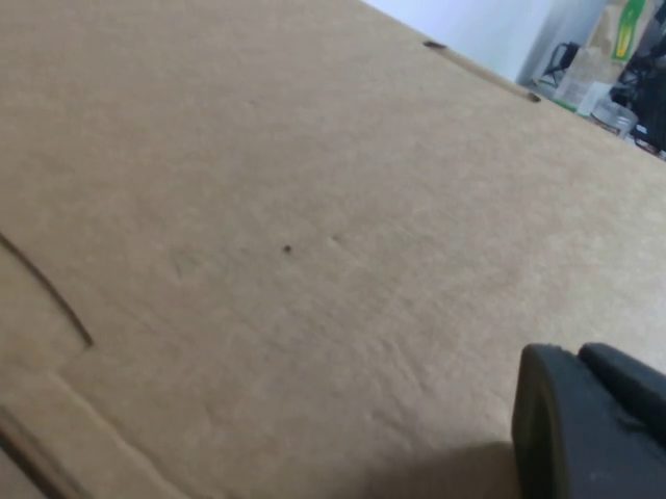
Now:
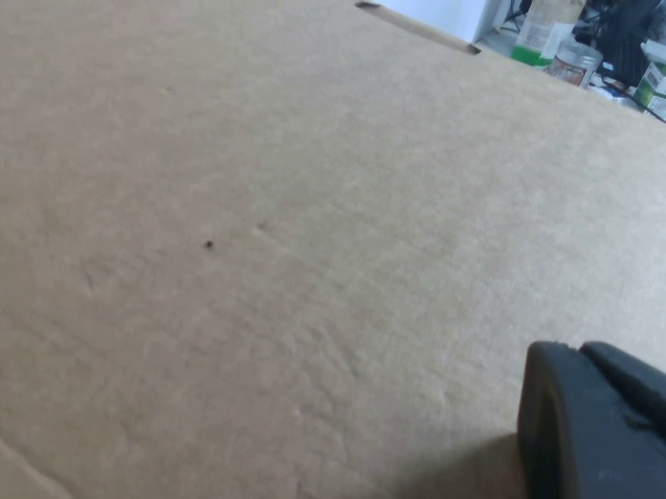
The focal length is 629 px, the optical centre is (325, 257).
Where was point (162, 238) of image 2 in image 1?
[244, 239]
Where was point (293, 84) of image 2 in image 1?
[365, 110]
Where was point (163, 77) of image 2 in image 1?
[245, 90]
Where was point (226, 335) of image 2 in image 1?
[303, 335]
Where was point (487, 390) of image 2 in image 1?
hidden
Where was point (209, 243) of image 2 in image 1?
[288, 248]
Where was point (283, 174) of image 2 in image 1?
[356, 192]
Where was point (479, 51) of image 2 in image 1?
[539, 99]
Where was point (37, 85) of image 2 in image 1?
[130, 84]
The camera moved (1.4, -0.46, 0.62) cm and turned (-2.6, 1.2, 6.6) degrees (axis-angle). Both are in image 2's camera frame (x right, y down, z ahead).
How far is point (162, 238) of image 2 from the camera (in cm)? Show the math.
Match in image 1: (244, 239)
Lens distortion: small
With the camera's turn undone = (244, 239) rotated by (2.6, -1.2, -6.6) degrees = (227, 221)
Disparity in x = 227 - 162 = 65 px
Pixels from centre = 227 - 325 = -98 px
Depth = (focal length · move right - pixels from centre · move ahead) / disparity = (629 · 1.4 - (-98) · 0.62) / 65 = (880.6 - (-60.76)) / 65 = 941.36 / 65 = 14.5 cm
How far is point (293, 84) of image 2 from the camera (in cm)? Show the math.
Match in image 1: (365, 110)
Lens distortion: small
With the camera's turn undone = (365, 110) rotated by (2.6, -1.2, -6.6) degrees = (333, 77)
Disparity in x = 333 - 293 = 40 px
Pixels from centre = 333 - 325 = 8 px
Depth = (focal length · move right - pixels from centre · move ahead) / disparity = (629 · 1.4 - 8 · 0.62) / 40 = (880.6 - 4.96) / 40 = 875.64 / 40 = 21.9 cm
